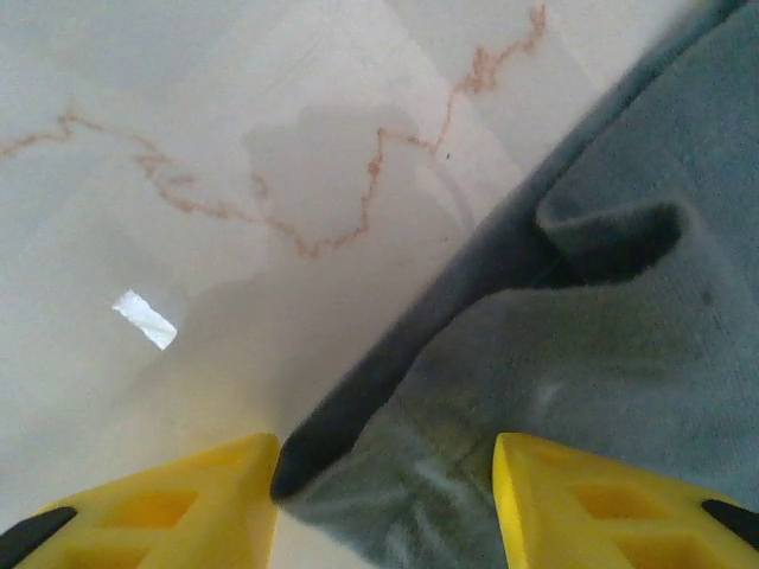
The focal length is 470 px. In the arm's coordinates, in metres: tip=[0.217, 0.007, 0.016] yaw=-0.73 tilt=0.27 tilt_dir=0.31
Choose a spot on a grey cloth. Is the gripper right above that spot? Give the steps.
Grey cloth: pixel (591, 325)
Where the gripper would land: (387, 457)
Gap right in the image ≈ 0.038 m
Gap up in the image ≈ 0.028 m
Image right, in the arm's axes = (cos(yaw), sin(yaw)) = (cos(-0.73), sin(-0.73)) = (0.745, -0.667)
Image up, in the arm's axes = (-sin(yaw), cos(yaw)) = (0.667, 0.745)
Move = gap right × image right + gap up × image up = 0.038 × (0.745, -0.667) + 0.028 × (0.667, 0.745) = (0.047, -0.004) m
Target = tip + move = (0.217, 0.007) + (0.047, -0.004) = (0.264, 0.003) m
Distance to move = √(0.047² + (-0.004)²) = 0.047 m
Lined up (within 0.02 m)? 0.047 ≥ 0.02, so no
